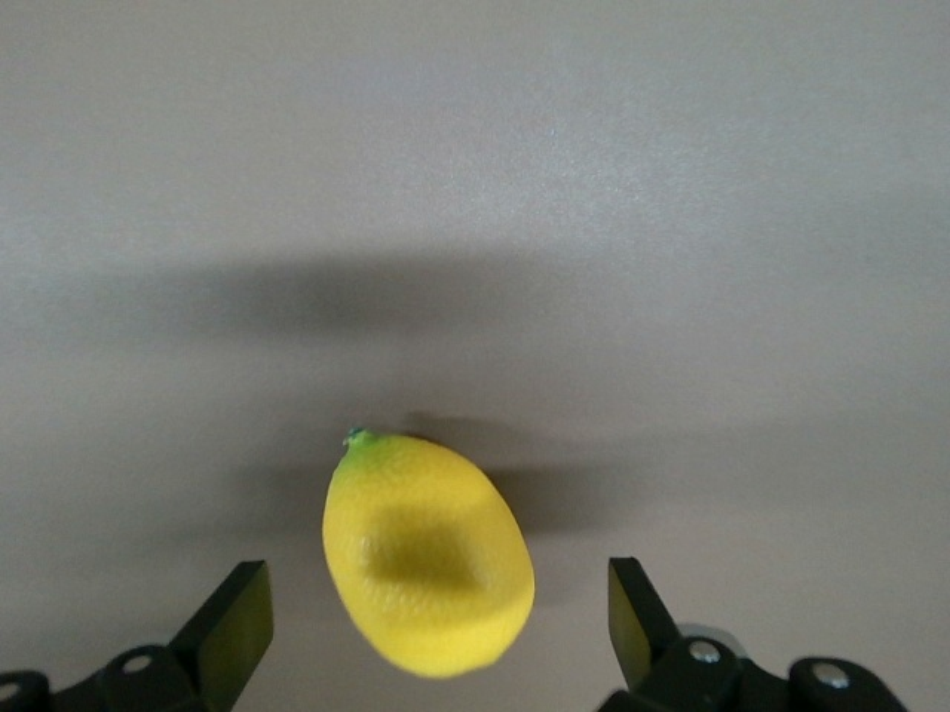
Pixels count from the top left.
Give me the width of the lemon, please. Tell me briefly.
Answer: Probably around 7.5 cm.
